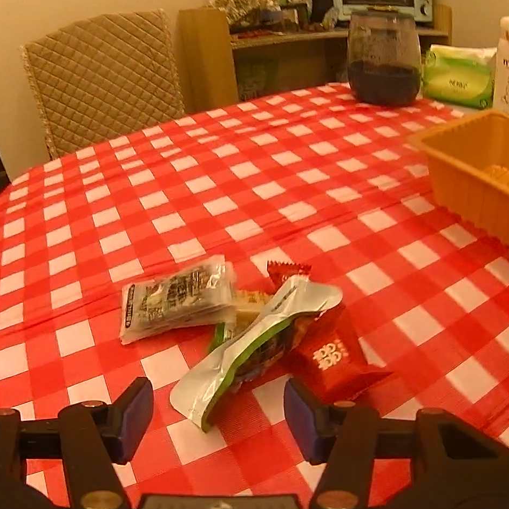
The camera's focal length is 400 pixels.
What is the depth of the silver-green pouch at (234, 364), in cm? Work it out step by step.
Real size: about 10.9 cm
Edges: (183, 414), (319, 283)
Apparent size = sqrt((319 - 183)^2 + (414 - 283)^2) = 189 px
Depth = focal length * real size / apparent size = 400 * 10.9 / 189 = 23.1 cm
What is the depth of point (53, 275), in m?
0.350
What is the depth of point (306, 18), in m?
1.061
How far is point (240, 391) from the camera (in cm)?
23.8
